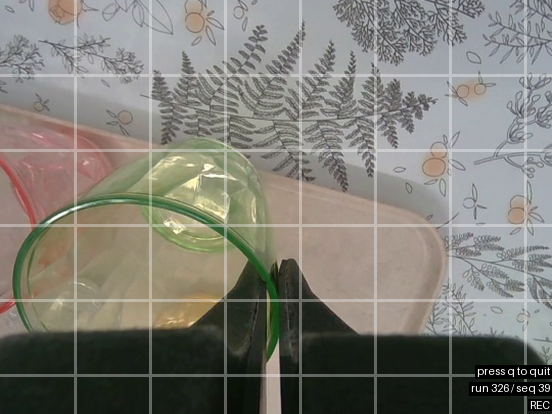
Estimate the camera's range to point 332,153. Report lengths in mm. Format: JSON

{"result_mm": 231}

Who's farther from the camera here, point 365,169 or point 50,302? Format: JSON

{"result": "point 365,169"}

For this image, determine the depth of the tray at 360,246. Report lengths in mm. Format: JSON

{"result_mm": 240}

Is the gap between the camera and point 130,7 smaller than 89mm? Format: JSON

{"result": false}

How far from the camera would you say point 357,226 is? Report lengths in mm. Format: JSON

{"result_mm": 237}

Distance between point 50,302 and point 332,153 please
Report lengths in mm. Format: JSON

{"result_mm": 158}

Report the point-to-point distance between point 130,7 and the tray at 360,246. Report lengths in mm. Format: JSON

{"result_mm": 187}

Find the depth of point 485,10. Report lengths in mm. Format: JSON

{"result_mm": 208}

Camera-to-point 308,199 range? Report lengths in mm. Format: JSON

{"result_mm": 235}

